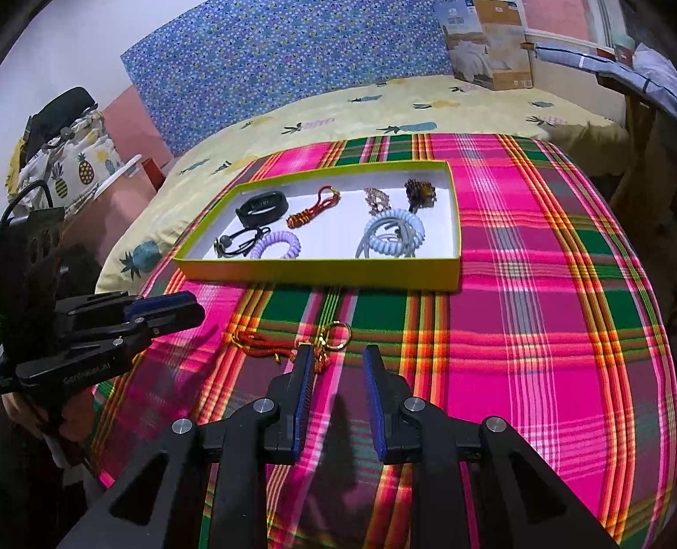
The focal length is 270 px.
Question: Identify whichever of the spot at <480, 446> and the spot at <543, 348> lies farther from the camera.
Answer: the spot at <543, 348>

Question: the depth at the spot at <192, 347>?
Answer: 20.7 centimetres

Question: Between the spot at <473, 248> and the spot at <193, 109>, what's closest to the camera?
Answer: the spot at <473, 248>

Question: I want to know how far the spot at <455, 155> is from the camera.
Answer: 32.1 centimetres

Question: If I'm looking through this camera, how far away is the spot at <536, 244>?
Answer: 18.7 centimetres

